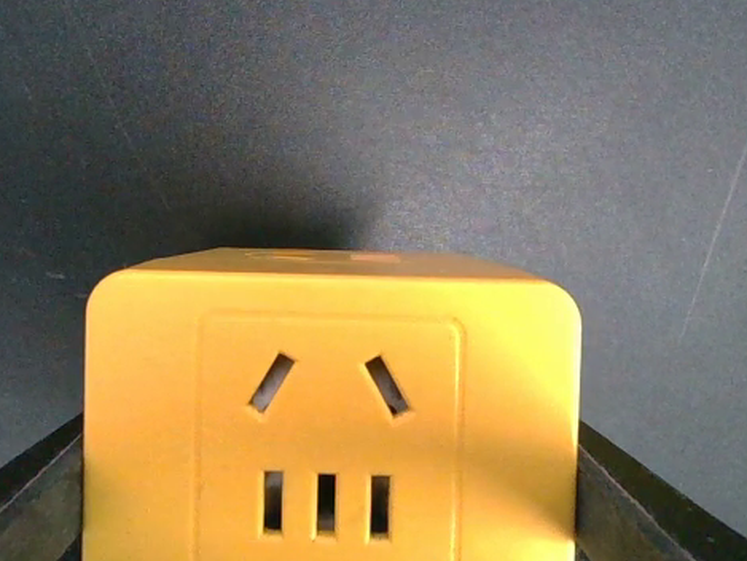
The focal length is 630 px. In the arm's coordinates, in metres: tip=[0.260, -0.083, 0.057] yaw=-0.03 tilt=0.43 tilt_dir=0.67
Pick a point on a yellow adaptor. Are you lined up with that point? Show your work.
Yellow adaptor: at (319, 424)
Going straight down, the gripper lands at: (327, 442)
Gap right in the picture ≈ -0.008 m
Gap up in the picture ≈ 0.015 m
Picture right, in the arm's axes = (cos(yaw), sin(yaw)) = (cos(-0.03), sin(-0.03)) = (1.000, -0.030)
Picture up, in the arm's axes = (-sin(yaw), cos(yaw)) = (0.030, 1.000)
Move = gap right × picture right + gap up × picture up = -0.008 × (1.000, -0.030) + 0.015 × (0.030, 1.000) = (-0.008, 0.015) m
Goal = tip + move = (0.260, -0.083) + (-0.008, 0.015) = (0.252, -0.068) m
Distance to move = √((-0.008)² + 0.015²) = 0.017 m
Lined up (within 0.02 m)? 0.017 < 0.02, so yes
